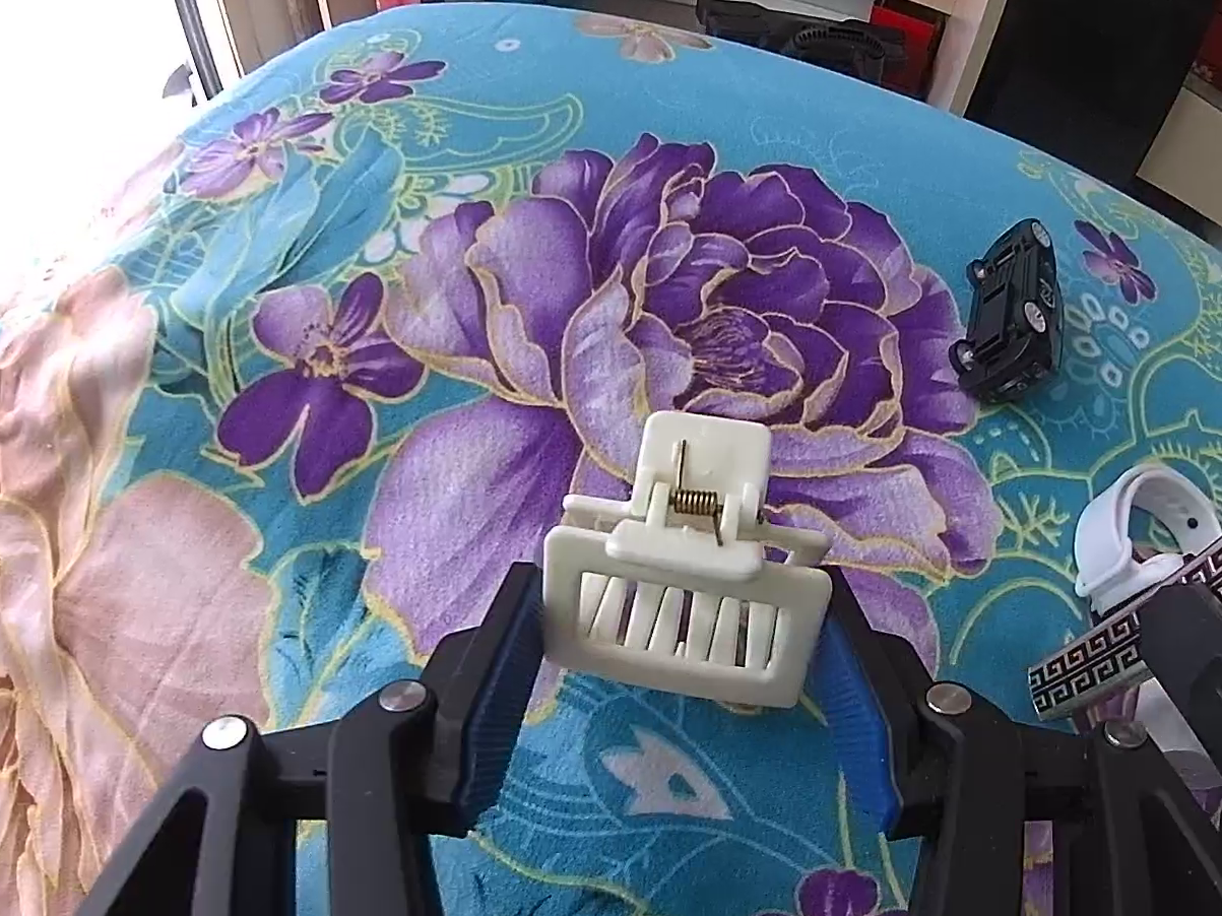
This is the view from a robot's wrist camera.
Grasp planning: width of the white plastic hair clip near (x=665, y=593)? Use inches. about 1.9 in
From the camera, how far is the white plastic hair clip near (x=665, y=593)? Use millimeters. about 109 mm
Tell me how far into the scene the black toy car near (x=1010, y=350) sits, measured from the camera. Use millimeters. about 164 mm
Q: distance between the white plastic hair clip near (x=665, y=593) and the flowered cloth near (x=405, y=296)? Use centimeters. about 13.1 cm
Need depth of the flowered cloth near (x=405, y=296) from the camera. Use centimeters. about 18.3 cm
